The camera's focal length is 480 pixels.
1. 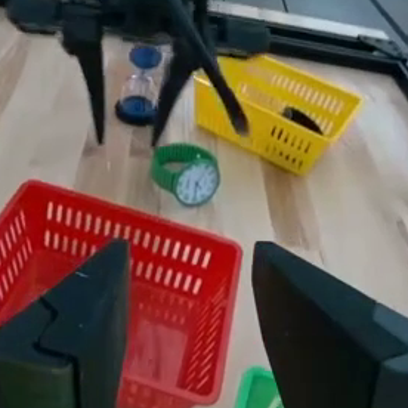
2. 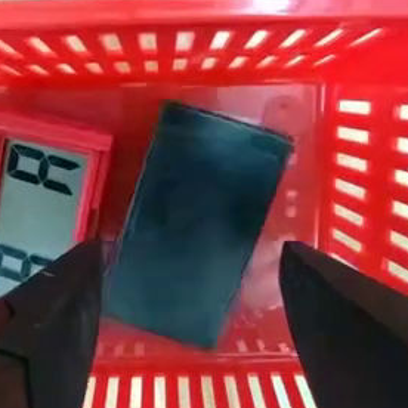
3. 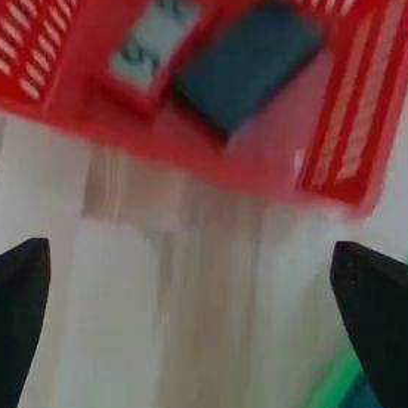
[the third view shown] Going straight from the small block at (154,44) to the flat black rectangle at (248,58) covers 4.2 cm.
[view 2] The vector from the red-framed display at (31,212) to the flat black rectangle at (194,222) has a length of 4.4 cm.
